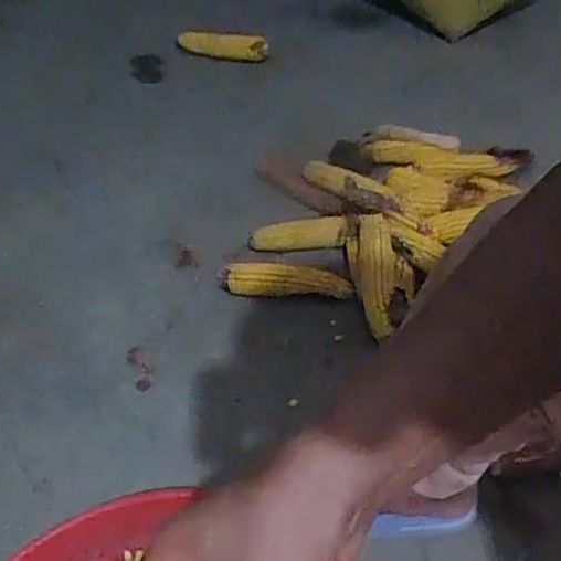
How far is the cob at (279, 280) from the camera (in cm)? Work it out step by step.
Edges: (220, 280), (351, 283)
Actual span ≈ 20.2 cm
Span in pixels = √((351 − 220)² + (283 − 280)²) = 131 px
Focal length ≈ 640 px
Distance = focal length × actual span ÷ span in pixels = 640 × 20.2 ÷ 131 = 98.7 cm
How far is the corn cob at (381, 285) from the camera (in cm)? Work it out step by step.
Edges: (381, 215), (378, 341)
Actual span ≈ 18.7 cm
Span in pixels = √((381 − 378)² + (341 − 215)²) = 126 px
Distance = focal length × actual span ÷ span in pixels = 640 × 18.7 ÷ 126 = 95.0 cm
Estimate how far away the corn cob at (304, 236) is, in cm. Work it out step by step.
Edges: (248, 239), (348, 230)
Actual span ≈ 16.5 cm
Span in pixels = √((348 − 248)² + (239 − 230)²) = 100 px
Distance = focal length × actual span ÷ span in pixels = 640 × 16.5 ÷ 100 = 105.6 cm
